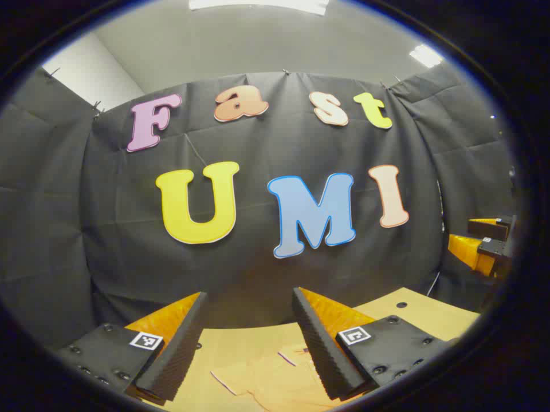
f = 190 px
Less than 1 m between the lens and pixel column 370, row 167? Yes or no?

Yes

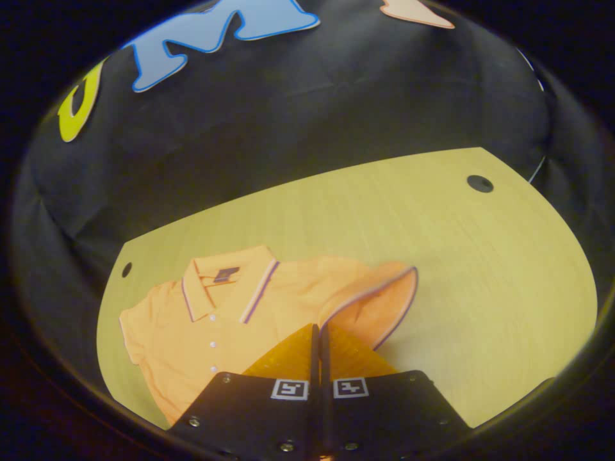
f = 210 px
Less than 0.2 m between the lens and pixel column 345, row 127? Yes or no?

No

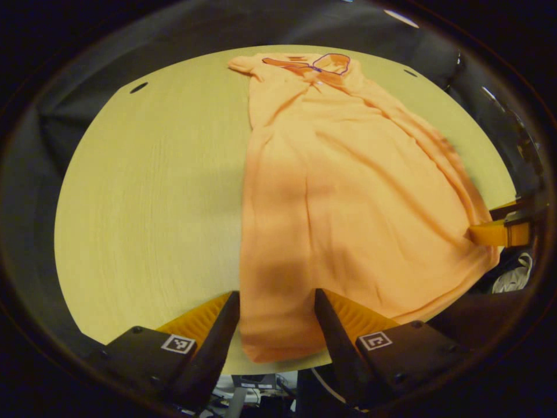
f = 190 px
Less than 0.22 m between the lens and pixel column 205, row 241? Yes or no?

Yes

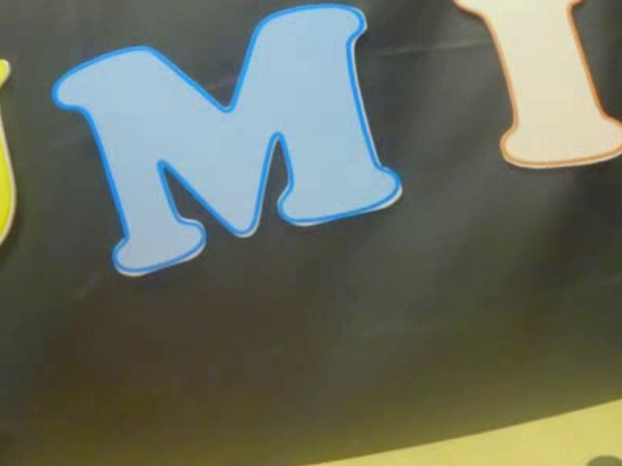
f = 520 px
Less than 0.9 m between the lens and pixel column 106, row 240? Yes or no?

Yes

